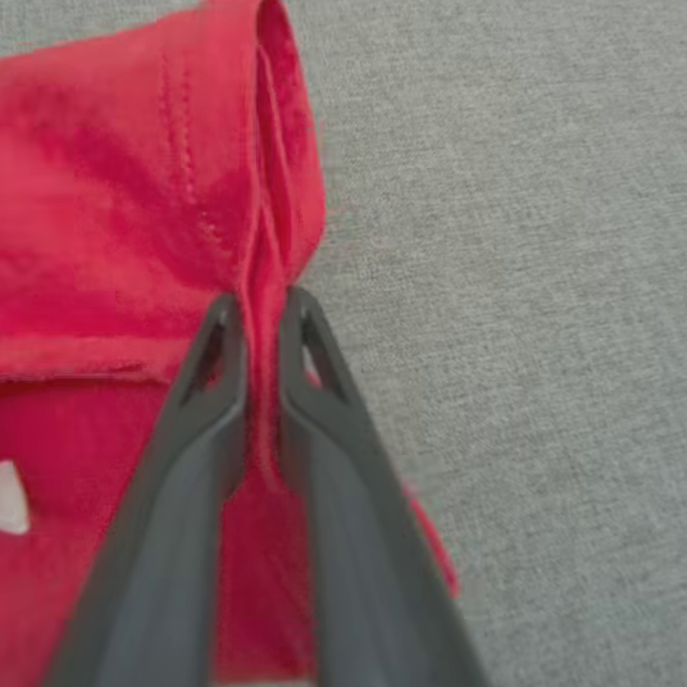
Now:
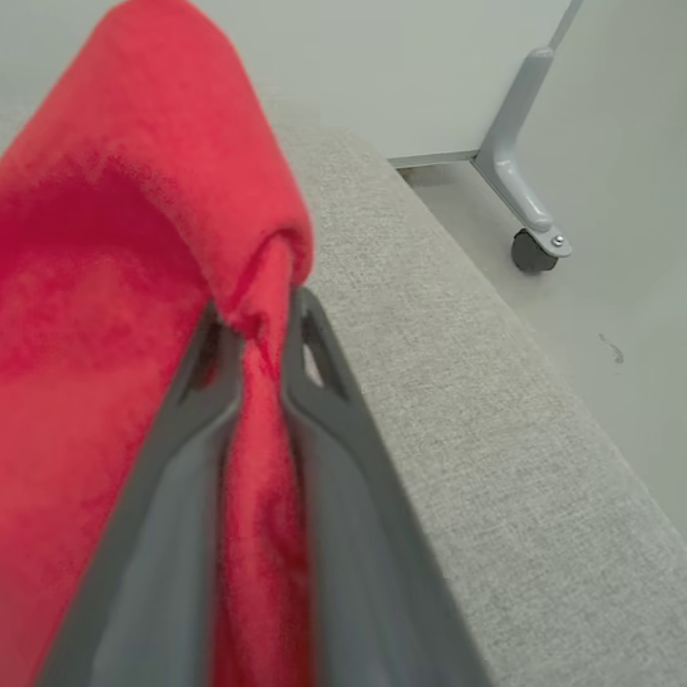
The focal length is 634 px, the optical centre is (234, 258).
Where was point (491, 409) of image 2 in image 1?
out of view
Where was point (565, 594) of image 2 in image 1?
out of view
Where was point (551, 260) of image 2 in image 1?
out of view
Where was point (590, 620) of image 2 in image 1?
out of view
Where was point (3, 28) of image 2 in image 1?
out of view
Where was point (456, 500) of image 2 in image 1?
out of view
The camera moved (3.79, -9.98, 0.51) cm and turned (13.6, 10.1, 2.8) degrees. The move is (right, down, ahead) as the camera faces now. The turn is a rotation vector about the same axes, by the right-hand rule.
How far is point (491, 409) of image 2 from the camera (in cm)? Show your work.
Same point in image 1: out of view, so can't triangulate
Depth ≈ 26.2 cm
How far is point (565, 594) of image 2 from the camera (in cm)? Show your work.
Same point in image 1: out of view, so can't triangulate
Depth ≈ 21.4 cm
